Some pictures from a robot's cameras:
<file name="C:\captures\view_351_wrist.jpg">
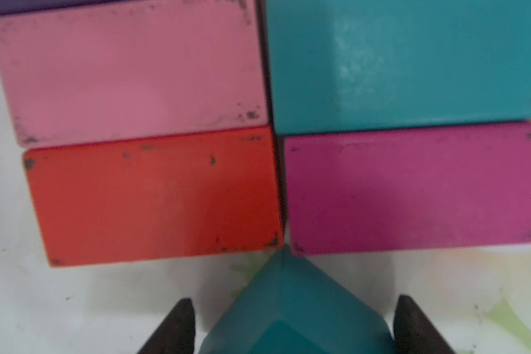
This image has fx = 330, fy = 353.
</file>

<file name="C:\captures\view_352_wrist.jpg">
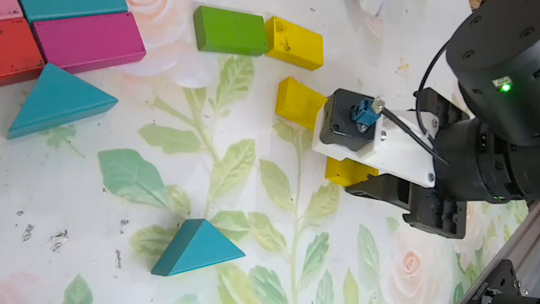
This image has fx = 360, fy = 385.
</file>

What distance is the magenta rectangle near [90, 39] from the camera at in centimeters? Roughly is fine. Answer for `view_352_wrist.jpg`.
23
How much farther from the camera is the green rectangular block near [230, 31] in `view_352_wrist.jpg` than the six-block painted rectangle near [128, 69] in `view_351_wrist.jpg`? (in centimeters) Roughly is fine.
22
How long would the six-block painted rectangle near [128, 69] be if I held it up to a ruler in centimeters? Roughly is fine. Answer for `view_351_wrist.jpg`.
6
